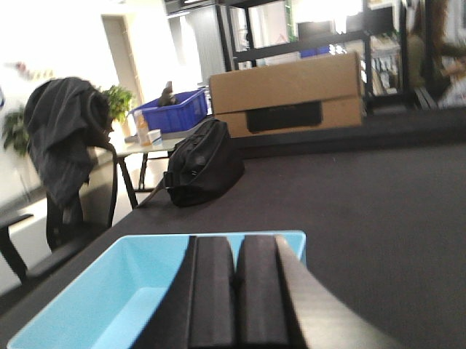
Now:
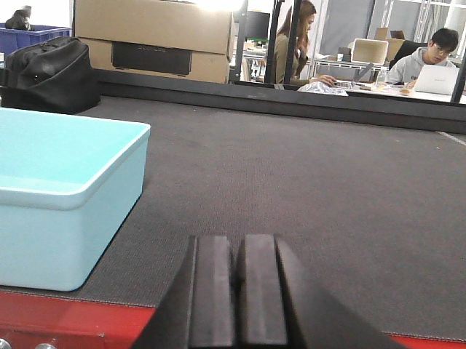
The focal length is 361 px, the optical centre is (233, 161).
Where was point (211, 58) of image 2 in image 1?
[342, 102]
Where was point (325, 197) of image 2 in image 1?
out of view
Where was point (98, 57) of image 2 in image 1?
[235, 127]
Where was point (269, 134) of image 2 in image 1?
[428, 181]
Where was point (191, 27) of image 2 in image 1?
[315, 79]
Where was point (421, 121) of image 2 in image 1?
out of view
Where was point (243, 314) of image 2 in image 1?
on the gripper
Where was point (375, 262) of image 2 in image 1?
out of view
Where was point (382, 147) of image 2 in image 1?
out of view
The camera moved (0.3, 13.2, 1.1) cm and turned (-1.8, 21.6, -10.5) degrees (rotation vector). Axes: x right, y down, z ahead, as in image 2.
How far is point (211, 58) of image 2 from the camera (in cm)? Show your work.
Match in image 1: (342, 102)
Lens distortion: small
Without the rotation = (342, 102) rotated by (1.8, -21.6, 10.5) degrees = (213, 101)
Parallax in y = 101 − 58 = 43 px
Pixels from centre = 101 − 161 = -60 px
Depth = (focal length × move down − pixels from centre × move ahead) ÷ parallax = (361 × 13.2 − (-60) × 1.1) ÷ 43 = (4765.2 − (-66)) ÷ 43 = 4831.2 ÷ 43 = 112.4 cm
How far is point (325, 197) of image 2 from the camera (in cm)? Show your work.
Match in image 1: out of view, so can't triangulate
Estimated depth ≈ 58.0 cm
